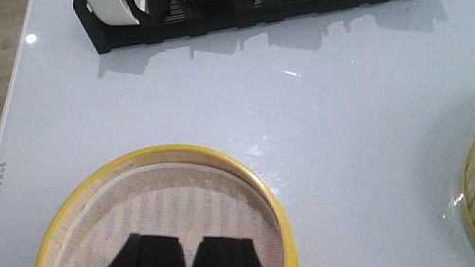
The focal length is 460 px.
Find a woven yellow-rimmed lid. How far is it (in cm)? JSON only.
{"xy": [187, 192], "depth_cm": 45.1}
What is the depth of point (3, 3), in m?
2.286
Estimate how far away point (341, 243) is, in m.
0.416
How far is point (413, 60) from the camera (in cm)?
49.6
